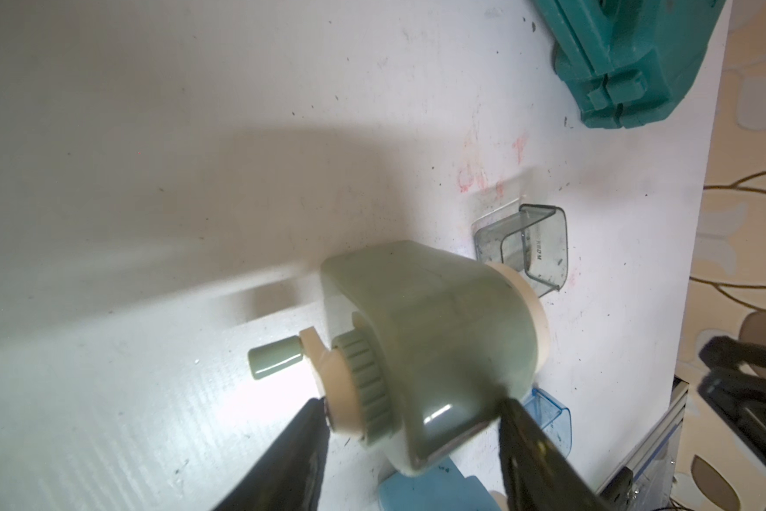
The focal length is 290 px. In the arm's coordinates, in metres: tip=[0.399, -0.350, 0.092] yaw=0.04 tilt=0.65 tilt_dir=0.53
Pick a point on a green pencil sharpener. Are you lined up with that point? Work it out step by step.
Green pencil sharpener: pixel (431, 332)
Where the gripper would land if lowered vertically: (413, 414)
Error right in the picture ≈ 0.003 m
Error up in the picture ≈ 0.028 m
Picture right, in the arm's axes = (cos(yaw), sin(yaw)) = (cos(0.04), sin(0.04)) = (0.999, 0.040)
Picture up, in the arm's axes = (-sin(yaw), cos(yaw)) = (-0.040, 0.999)
Move = error right · picture right + error up · picture up = 0.003 · (0.999, 0.040) + 0.028 · (-0.040, 0.999) = (0.002, 0.028) m
Target = tip + move = (0.399, -0.350) + (0.002, 0.028) = (0.401, -0.322) m
Length of the move = √(0.002² + 0.028²) = 0.028 m
Lined up (within 0.02 m)? 0.028 ≥ 0.02, so no
